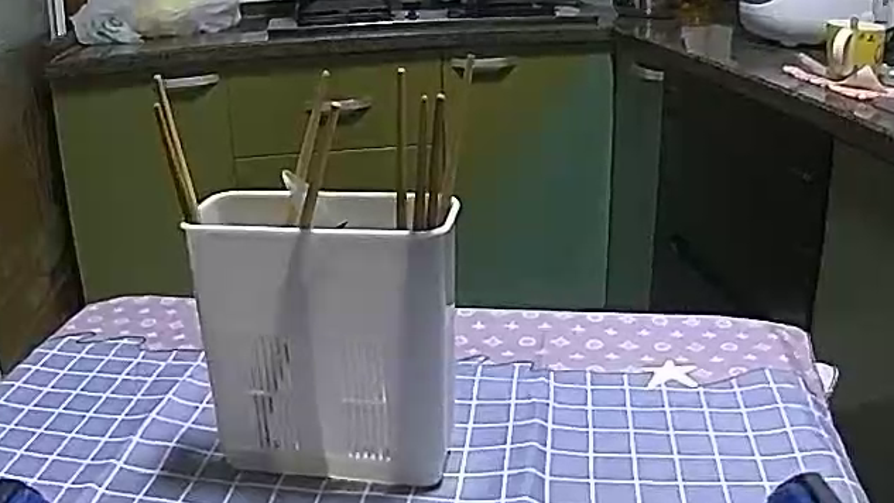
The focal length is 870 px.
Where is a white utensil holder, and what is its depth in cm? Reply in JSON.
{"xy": [321, 329], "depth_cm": 46.4}
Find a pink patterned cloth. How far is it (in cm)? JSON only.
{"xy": [705, 348], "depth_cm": 63.2}
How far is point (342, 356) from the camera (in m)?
0.47
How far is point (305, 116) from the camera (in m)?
1.92
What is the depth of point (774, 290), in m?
1.30
